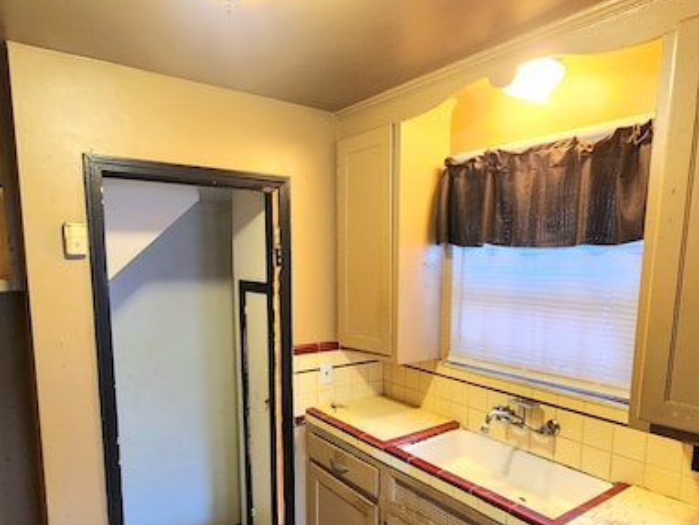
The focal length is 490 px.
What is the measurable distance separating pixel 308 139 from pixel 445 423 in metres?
1.46

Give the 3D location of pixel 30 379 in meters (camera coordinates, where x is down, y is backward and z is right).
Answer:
(0.50, -2.00, -1.35)

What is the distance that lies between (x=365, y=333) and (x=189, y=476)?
59.4 inches

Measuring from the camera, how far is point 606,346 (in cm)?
180

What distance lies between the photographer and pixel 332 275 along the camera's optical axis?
2.48 metres

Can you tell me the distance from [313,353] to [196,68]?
51.9 inches

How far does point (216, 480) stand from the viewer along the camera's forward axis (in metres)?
2.92

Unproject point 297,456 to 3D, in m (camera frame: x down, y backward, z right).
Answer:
(0.97, -2.34, -0.26)

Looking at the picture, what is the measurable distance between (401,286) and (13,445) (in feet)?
5.93

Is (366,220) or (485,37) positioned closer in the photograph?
(485,37)

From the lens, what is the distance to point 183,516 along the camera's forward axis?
279 centimetres

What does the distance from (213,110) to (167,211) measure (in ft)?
1.81

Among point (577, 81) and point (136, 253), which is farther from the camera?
point (136, 253)

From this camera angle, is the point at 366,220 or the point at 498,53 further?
the point at 366,220

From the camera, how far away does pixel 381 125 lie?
225 cm

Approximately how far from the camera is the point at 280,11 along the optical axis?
1533 millimetres

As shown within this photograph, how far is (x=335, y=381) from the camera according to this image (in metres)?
2.48

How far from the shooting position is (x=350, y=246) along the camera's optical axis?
239 cm

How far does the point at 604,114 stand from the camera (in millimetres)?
1823

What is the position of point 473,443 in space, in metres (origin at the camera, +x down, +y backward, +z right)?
(0.79, -2.06, 0.53)

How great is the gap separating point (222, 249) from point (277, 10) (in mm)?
1639
